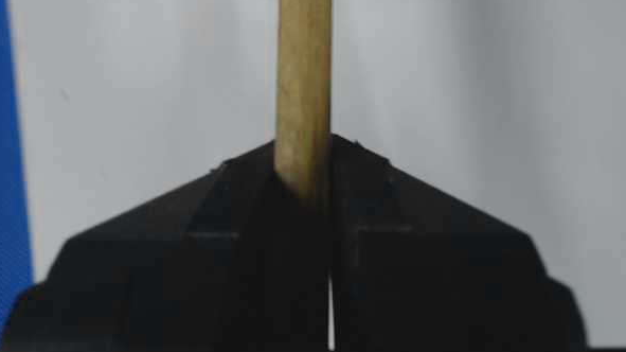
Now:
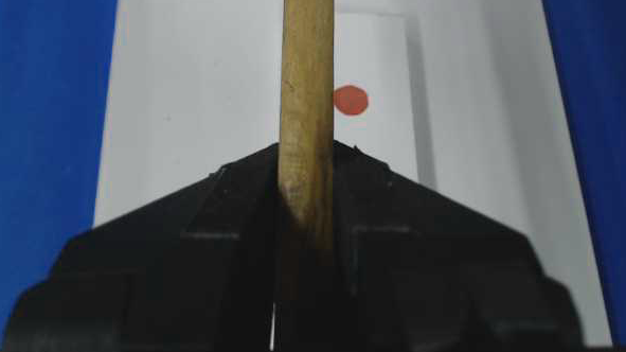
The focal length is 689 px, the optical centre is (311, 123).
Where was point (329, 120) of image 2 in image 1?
moved
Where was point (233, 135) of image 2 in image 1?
out of view
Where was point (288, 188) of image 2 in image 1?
moved
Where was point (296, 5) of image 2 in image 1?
moved
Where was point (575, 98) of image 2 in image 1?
out of view
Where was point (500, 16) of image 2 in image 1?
out of view
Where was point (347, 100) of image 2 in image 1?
out of view
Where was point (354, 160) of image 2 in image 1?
on the gripper
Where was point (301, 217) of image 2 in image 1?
moved
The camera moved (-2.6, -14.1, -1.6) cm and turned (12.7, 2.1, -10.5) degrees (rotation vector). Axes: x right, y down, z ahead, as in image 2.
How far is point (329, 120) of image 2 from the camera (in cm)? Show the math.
In image 1: it moved, so can't triangulate
Estimated depth ≈ 13.3 cm
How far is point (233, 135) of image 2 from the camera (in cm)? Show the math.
In image 1: out of view, so can't triangulate
Estimated depth ≈ 30.8 cm
